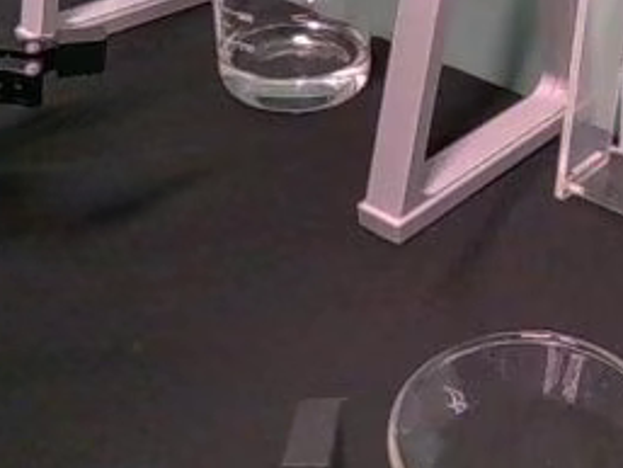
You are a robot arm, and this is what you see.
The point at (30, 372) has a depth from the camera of 38.1 cm.
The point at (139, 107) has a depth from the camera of 54.0 cm.
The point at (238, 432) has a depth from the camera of 35.1 cm.
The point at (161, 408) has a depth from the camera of 36.3 cm.
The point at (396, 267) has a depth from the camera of 41.9 cm.
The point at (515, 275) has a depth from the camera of 41.2 cm.
